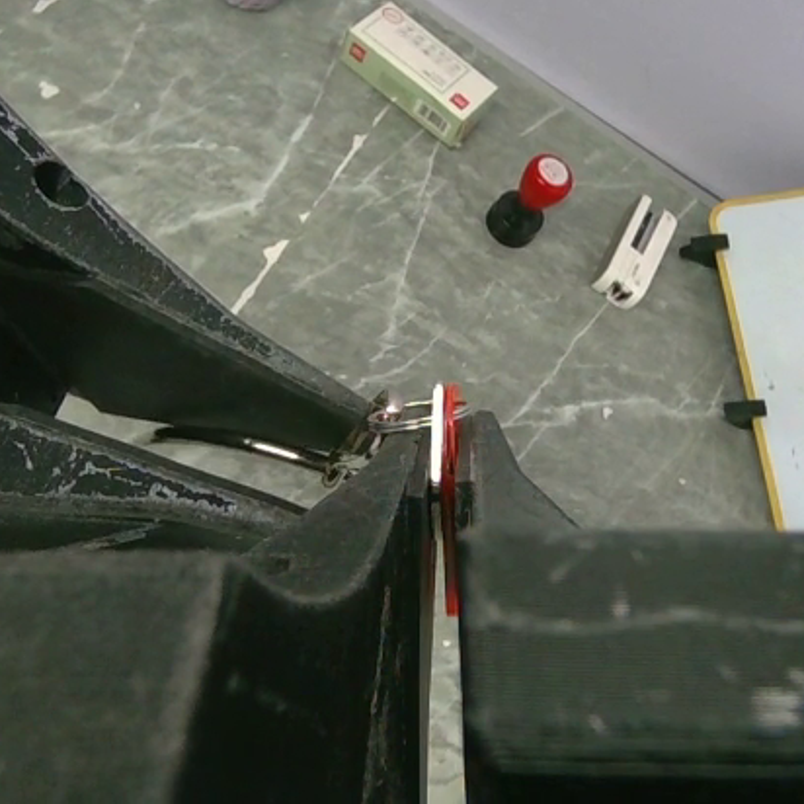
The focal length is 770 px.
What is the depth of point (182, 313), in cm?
14.0
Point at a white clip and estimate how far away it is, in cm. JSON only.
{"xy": [629, 268], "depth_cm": 59.9}
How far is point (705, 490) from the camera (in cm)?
57.5
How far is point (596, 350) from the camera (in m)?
0.588
